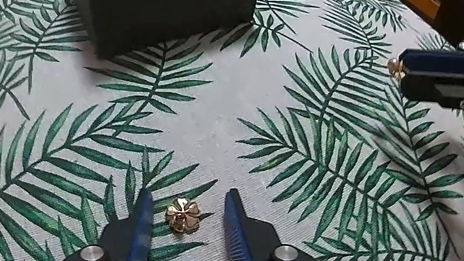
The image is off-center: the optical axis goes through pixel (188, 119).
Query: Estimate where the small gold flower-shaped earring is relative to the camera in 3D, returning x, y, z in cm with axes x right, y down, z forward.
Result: -0.3, 4.0, 12.6
